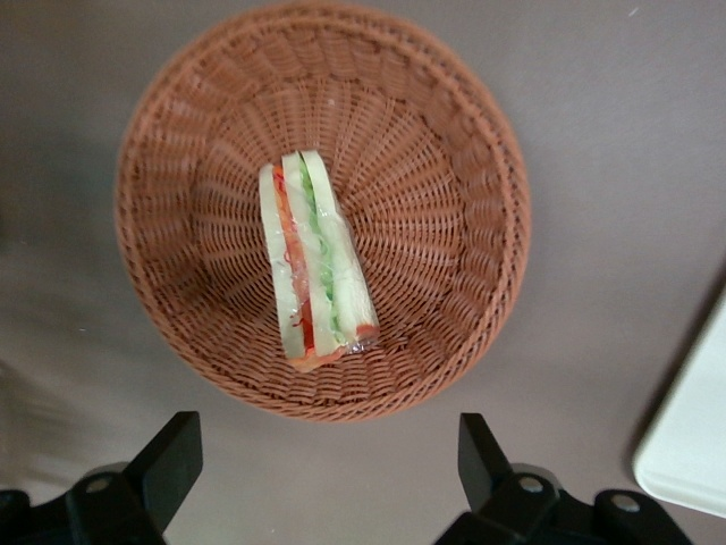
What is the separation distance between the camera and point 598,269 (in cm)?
34.1

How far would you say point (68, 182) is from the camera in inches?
14.59

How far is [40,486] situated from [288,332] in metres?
0.43

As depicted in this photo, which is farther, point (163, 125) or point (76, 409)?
point (76, 409)

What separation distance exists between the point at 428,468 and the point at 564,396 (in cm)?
14.1

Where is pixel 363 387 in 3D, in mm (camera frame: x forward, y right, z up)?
(345, -2, -86)

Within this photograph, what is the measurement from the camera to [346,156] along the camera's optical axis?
323 millimetres

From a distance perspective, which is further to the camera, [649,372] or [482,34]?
[649,372]

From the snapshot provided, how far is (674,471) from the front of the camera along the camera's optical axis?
378 mm

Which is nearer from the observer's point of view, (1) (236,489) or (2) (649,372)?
(2) (649,372)

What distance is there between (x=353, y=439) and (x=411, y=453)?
56mm

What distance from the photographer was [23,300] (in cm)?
41.0

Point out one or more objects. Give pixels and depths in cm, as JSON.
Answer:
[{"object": "basket", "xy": [454, 227], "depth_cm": 33.1}, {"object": "sandwich", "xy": [312, 267], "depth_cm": 26.6}]

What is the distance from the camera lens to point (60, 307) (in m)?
0.41

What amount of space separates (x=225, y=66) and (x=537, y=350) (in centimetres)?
31.9

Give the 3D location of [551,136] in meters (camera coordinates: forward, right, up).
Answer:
(0.316, 0.134, 0.102)

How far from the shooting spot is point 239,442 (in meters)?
0.43

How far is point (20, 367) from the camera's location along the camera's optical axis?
1.421 ft
